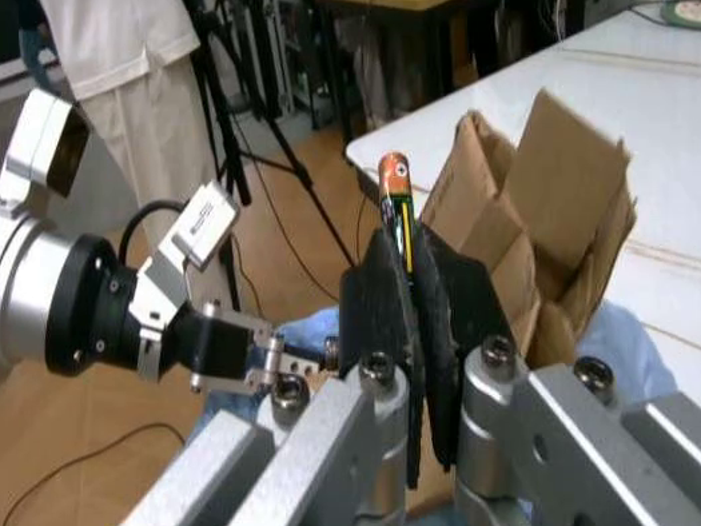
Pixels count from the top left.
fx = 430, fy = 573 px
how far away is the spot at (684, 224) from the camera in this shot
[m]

0.37m

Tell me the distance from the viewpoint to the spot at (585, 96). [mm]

581mm

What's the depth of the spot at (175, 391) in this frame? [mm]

1572mm

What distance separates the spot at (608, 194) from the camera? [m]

0.12m

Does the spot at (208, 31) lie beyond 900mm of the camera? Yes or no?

Yes

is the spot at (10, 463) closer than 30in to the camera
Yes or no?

No

